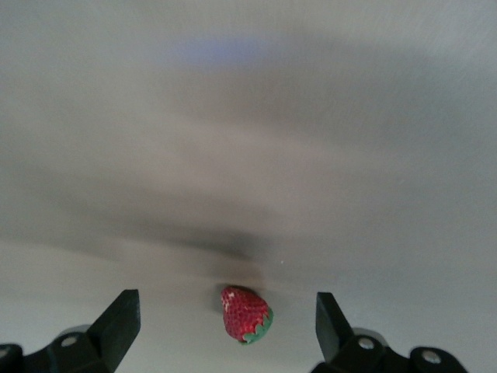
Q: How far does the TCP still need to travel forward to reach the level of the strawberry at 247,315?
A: 18 mm
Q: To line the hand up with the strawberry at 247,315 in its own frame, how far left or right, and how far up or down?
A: 9 mm to the right; 21 mm down
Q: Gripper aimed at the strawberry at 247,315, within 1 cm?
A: No
